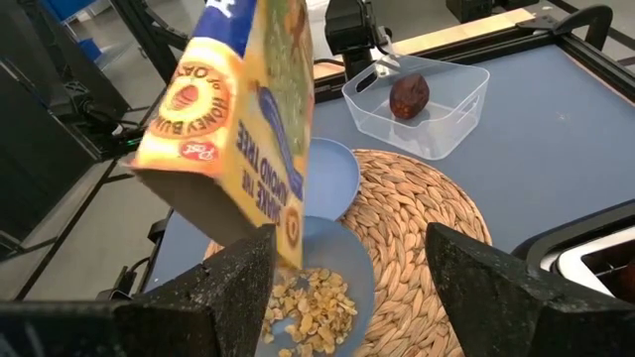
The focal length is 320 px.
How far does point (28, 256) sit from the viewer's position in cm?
192.1

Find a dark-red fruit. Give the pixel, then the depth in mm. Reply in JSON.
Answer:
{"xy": [409, 96], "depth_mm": 510}

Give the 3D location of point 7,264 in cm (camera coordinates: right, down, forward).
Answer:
(-188.9, 50.8, 192.4)

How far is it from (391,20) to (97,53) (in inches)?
126.47

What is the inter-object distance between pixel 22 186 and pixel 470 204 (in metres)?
2.617

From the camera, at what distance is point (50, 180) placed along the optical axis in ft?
7.103

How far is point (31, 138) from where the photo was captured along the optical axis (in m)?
2.078

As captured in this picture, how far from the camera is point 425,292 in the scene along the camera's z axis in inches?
13.15

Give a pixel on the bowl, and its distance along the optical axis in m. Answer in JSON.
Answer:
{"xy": [327, 288], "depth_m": 0.347}

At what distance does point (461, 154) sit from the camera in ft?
1.517

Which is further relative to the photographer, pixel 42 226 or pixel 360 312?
pixel 42 226

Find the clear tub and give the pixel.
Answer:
(422, 113)

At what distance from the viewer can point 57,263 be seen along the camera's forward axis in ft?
5.918

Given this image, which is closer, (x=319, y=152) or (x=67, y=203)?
(x=319, y=152)

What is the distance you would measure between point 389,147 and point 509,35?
1.190 feet

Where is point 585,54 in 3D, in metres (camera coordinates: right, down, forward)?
(0.438, -0.208, 0.521)

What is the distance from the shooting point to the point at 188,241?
1.616ft

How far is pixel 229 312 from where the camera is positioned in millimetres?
66

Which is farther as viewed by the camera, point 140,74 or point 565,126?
point 140,74

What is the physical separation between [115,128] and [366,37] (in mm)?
593
